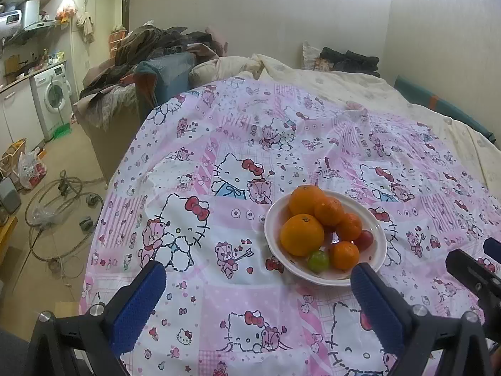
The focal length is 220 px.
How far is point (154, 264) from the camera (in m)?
0.098
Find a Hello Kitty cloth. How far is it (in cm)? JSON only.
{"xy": [237, 337], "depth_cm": 20.3}
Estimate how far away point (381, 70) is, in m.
1.386
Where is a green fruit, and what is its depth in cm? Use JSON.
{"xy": [318, 262], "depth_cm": 27.7}
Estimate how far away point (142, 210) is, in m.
0.311
